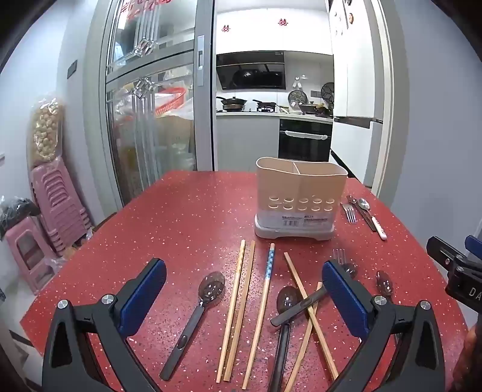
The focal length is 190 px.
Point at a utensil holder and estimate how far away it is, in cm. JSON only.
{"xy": [298, 194], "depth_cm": 28.8}
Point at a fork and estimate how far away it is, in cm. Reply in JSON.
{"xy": [348, 208], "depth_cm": 39.4}
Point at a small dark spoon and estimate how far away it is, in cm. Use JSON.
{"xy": [350, 267], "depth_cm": 24.5}
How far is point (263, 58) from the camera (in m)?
1.674
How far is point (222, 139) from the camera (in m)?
2.087
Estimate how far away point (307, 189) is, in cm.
28.2
